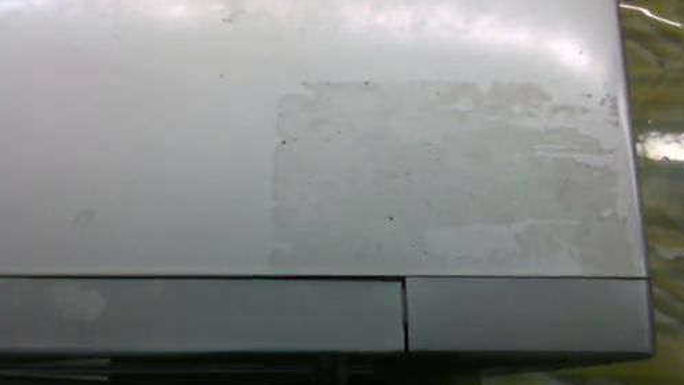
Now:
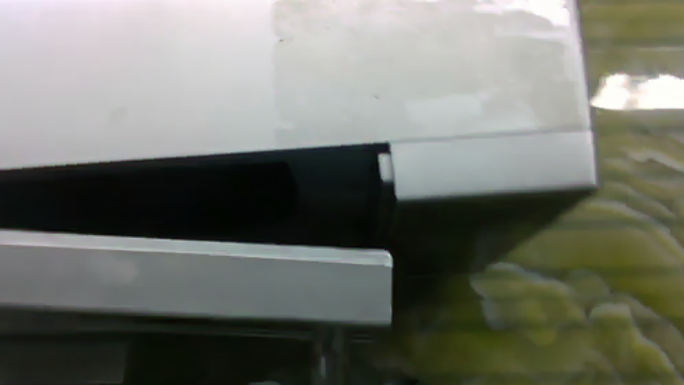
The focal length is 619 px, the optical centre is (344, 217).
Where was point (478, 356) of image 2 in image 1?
out of view
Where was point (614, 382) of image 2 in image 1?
out of view
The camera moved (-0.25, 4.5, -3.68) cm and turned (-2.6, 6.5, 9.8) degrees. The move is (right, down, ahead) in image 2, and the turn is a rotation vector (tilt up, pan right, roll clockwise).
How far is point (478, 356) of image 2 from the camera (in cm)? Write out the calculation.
In image 1: out of view, so can't triangulate
Depth ~ 48.1 cm
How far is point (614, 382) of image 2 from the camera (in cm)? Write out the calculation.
In image 1: out of view, so can't triangulate
Depth ~ 48.4 cm
